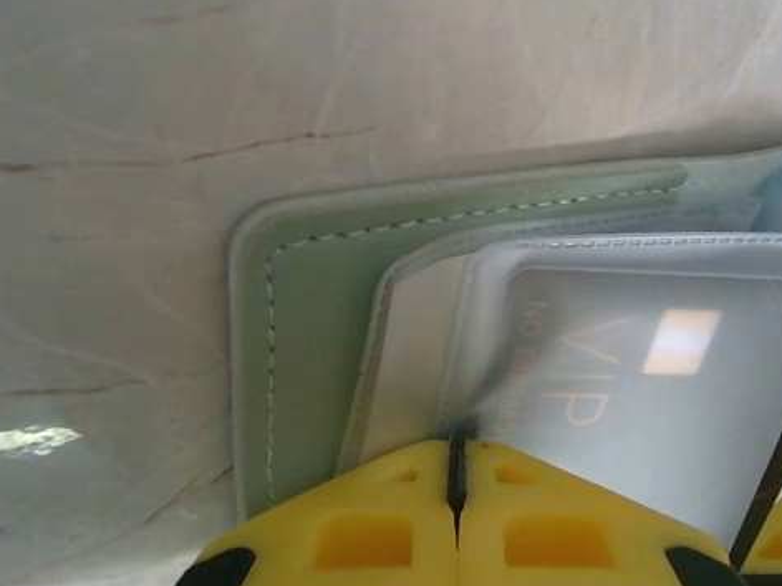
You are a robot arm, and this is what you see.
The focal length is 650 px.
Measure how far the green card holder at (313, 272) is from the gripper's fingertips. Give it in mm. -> The straight-line distance between the gripper tips and the green card holder at (313, 272) is 43 mm.
